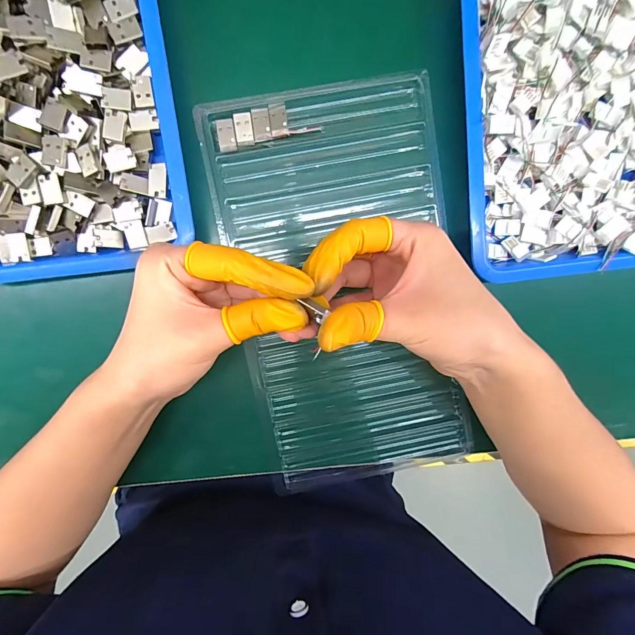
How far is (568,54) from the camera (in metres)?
0.24

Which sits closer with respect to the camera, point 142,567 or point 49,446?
point 49,446

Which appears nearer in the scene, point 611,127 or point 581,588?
point 581,588

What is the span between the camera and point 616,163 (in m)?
0.25

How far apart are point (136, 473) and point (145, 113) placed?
25.4 cm

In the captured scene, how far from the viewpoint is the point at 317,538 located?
9.95 inches

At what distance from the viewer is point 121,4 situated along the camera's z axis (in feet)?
0.69

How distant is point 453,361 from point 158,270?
0.16 m

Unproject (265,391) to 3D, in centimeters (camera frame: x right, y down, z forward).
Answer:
(-4.0, 5.7, 26.9)

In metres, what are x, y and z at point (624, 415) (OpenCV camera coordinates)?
(0.257, 0.082, 0.293)

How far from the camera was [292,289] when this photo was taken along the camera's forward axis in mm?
163

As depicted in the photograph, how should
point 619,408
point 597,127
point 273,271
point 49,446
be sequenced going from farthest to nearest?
point 619,408 > point 597,127 > point 49,446 > point 273,271

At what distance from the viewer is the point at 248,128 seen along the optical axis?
0.24 meters

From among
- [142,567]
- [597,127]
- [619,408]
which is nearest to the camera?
[142,567]

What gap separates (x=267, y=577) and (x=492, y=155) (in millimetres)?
315

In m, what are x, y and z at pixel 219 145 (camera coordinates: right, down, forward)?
(-0.067, -0.117, 0.238)

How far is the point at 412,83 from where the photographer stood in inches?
9.58

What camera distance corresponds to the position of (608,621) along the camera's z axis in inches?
7.76

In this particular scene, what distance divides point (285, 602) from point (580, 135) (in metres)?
0.36

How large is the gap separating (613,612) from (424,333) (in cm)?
19.9

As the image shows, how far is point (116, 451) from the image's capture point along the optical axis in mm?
215

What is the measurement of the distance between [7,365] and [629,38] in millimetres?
493

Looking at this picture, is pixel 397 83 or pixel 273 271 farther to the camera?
pixel 397 83
